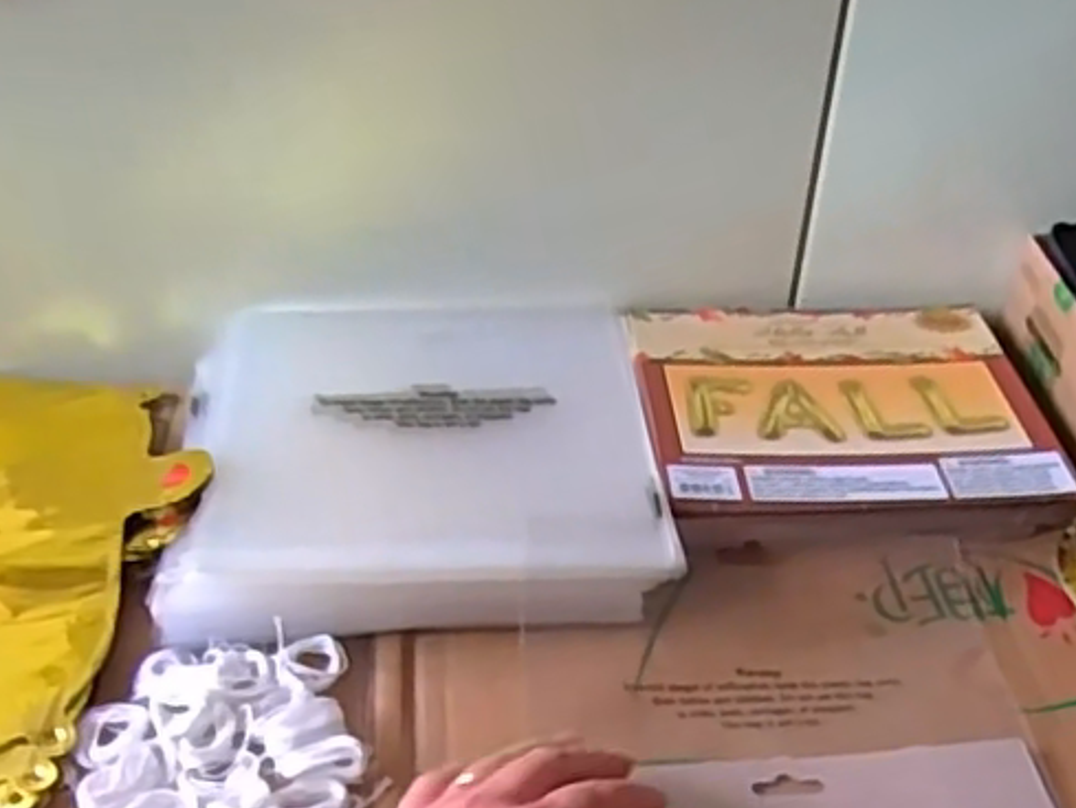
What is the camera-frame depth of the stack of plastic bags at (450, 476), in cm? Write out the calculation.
Opposite edges: (148, 591), (684, 560)
Physical span parallel to the image plane: about 25.6 cm
Span in the image = sqrt((684 - 148)^2 + (591 - 560)^2) = 537 px
Focal length: about 1230 px
Distance from the camera = focal length * physical span / span in the image = 1230 * 25.6 / 537 = 58.6 cm
